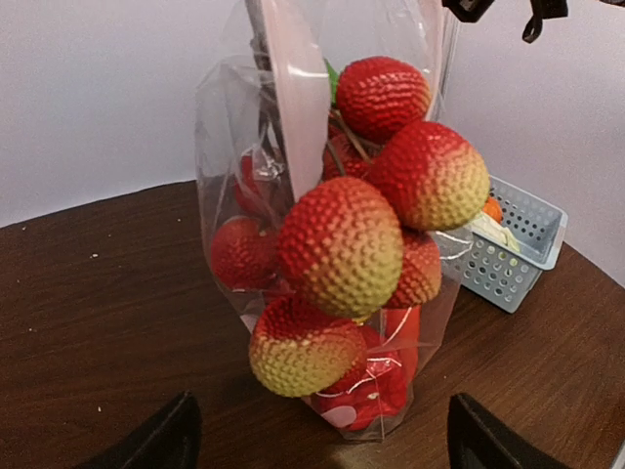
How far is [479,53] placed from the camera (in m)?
0.62

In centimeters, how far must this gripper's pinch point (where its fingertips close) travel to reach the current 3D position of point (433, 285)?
5.7

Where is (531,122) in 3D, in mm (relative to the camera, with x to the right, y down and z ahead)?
(444, -257, 562)

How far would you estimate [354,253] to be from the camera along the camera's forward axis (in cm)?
8.1

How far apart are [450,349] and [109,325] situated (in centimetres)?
35.8

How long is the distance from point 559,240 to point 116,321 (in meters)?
0.53

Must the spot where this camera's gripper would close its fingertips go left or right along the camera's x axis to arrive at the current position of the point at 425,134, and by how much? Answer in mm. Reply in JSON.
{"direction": "right", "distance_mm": 31}

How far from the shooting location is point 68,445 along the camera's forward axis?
182 millimetres

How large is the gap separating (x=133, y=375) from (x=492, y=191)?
1.831 feet

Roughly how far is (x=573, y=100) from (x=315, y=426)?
27.12 inches

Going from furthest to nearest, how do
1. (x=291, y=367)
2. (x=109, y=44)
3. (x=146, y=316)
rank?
(x=109, y=44) > (x=146, y=316) > (x=291, y=367)

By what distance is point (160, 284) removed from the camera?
13.80 inches

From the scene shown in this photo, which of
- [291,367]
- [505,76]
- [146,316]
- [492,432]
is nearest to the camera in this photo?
[492,432]

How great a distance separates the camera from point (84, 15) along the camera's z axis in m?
0.34

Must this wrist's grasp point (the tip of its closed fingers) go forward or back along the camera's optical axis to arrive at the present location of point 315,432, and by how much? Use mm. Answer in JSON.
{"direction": "forward", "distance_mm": 139}

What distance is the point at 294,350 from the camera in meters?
0.10

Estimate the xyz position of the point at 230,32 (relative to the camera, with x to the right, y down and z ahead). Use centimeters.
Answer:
(-15.9, -37.5, 48.4)

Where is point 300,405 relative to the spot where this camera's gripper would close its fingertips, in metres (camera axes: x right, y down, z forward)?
(-0.018, 0.081, 0.159)

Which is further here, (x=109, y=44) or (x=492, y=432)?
(x=109, y=44)

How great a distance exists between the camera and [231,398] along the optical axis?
250mm

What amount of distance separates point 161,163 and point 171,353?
405mm

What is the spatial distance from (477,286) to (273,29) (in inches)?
14.64

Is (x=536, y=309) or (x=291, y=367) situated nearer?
(x=291, y=367)

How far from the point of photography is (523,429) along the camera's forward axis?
0.23 metres

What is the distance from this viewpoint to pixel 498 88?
0.61 meters

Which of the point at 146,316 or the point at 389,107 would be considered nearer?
the point at 389,107

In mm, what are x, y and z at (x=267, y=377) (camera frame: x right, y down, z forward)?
(-18, 44, 102)
